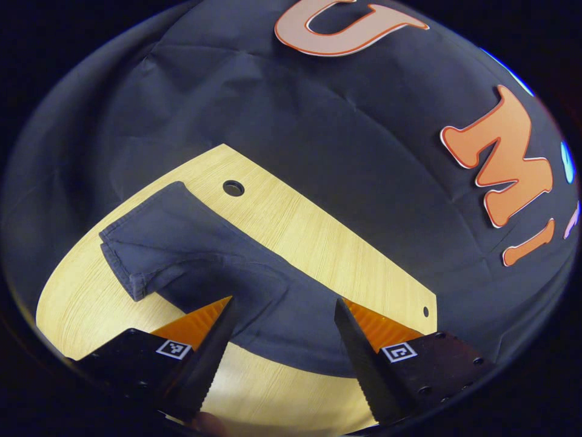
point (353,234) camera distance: 26.2 inches
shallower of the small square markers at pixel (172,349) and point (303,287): the small square markers at pixel (172,349)
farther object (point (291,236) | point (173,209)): point (291,236)
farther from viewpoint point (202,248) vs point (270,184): point (270,184)
